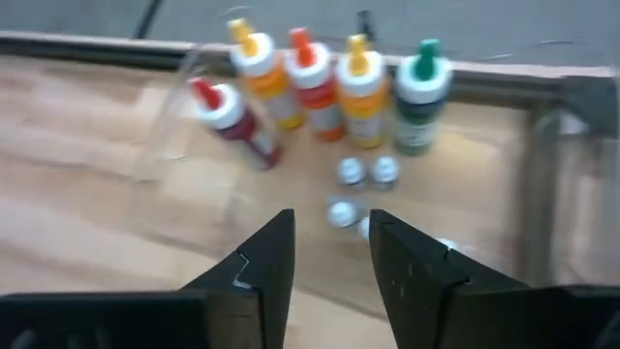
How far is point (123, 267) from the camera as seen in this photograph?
30.0 centimetres

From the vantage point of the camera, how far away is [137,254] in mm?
302

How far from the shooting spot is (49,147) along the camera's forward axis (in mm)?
373

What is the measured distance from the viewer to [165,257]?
11.57 inches

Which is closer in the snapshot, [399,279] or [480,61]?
[399,279]

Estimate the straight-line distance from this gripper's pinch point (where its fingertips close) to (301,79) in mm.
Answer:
133

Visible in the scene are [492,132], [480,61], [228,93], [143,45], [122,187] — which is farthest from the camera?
[143,45]

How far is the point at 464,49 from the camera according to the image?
30.8 cm

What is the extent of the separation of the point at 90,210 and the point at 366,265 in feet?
0.95

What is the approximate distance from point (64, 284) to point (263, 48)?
11.91 inches

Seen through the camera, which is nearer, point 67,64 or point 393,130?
point 393,130

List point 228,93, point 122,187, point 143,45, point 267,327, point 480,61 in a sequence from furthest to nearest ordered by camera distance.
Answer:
point 143,45 > point 122,187 > point 480,61 > point 228,93 > point 267,327

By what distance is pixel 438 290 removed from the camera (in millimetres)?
66

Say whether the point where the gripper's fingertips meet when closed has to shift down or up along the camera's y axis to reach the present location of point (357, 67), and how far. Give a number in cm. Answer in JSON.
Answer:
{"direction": "up", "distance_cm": 8.3}

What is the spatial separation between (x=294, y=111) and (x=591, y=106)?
0.23 metres

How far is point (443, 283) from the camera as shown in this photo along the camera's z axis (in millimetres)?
64

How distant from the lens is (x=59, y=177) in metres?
0.35

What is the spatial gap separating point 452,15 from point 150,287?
16.41 inches

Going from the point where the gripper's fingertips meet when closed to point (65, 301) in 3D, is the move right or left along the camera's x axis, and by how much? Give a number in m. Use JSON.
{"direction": "left", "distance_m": 0.037}

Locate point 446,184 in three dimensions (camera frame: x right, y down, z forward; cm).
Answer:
(11.4, 0.9, 25.9)

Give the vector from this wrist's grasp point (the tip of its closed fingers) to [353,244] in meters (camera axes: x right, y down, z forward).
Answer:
(0.027, 0.040, 0.151)

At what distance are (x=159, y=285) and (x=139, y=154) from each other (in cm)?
14.2

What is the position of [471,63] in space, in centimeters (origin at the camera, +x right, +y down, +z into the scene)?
(15.1, -10.2, 28.8)

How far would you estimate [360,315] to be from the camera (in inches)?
9.52

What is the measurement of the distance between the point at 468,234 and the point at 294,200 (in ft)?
0.48

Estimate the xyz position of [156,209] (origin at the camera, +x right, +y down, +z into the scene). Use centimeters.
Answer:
(-15.1, 3.6, 31.2)

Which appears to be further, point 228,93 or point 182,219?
point 182,219
